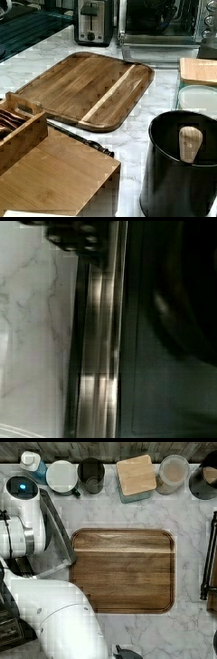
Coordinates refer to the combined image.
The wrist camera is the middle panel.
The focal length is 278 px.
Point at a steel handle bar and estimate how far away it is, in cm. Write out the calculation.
Pixel: (101, 333)
Endpoints: (84, 328), (120, 330)
Size in the image = √((120 - 84)² + (330 - 328)²) = 36 px
Real size ≈ 3.0 cm
Distance from the camera = focal length · real size / size in the image = 278 · 3.0 / 36 = 23.2 cm
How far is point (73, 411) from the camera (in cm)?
21.7
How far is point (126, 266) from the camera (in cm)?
23.7
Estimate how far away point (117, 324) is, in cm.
23.0
